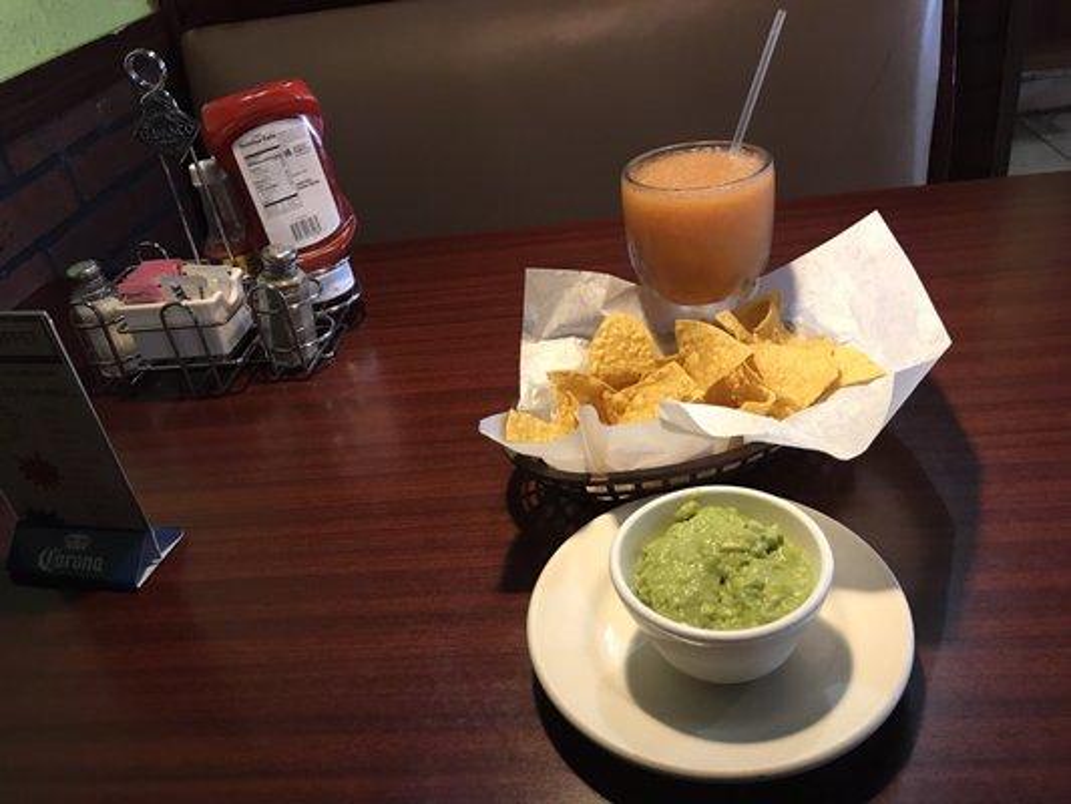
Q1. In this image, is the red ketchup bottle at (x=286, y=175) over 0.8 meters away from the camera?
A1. yes

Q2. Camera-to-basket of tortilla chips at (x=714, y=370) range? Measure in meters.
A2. 0.833 meters or so.

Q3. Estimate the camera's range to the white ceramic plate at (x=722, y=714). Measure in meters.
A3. Roughly 0.674 meters.

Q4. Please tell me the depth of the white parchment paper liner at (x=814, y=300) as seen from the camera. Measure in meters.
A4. Roughly 0.934 meters from the viewpoint.

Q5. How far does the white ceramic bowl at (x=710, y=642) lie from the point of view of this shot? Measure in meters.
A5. Around 0.652 meters.

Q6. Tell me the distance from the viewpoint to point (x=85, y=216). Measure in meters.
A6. I'd say 1.421 meters.

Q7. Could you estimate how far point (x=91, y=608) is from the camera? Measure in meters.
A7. Approximately 0.811 meters.

